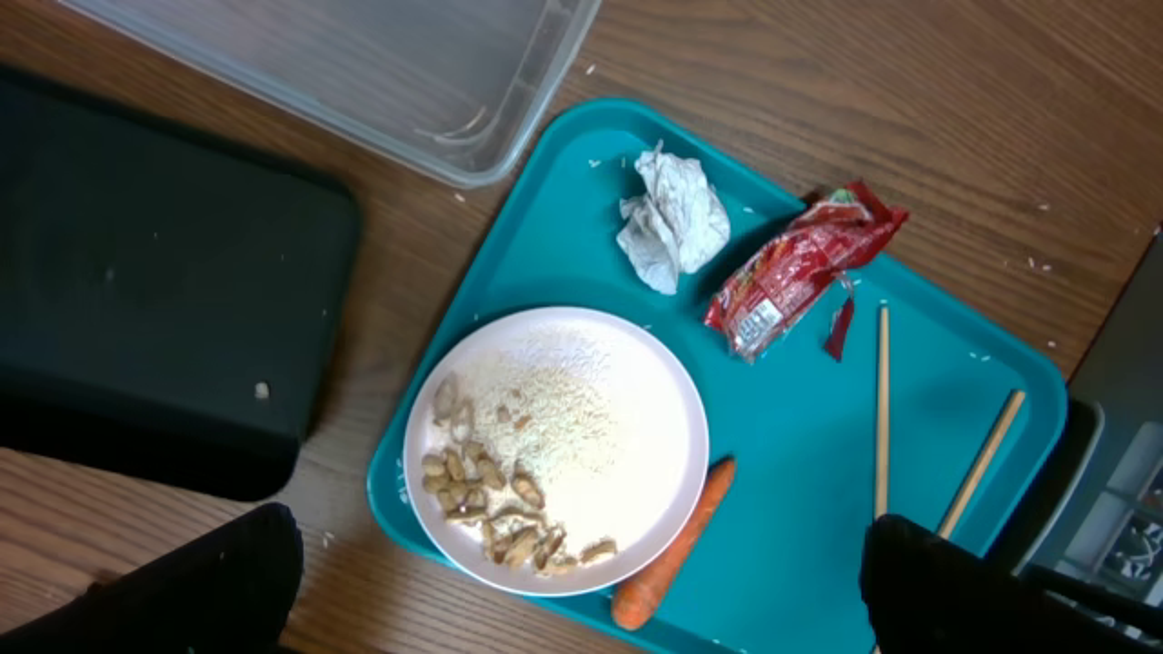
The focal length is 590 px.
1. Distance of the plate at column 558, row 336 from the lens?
approx. 36 centimetres
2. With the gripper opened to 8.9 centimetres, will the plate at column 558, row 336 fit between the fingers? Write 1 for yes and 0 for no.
0
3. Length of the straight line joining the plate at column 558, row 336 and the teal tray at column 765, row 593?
approx. 24 centimetres
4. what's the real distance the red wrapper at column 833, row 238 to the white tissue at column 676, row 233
approx. 10 centimetres
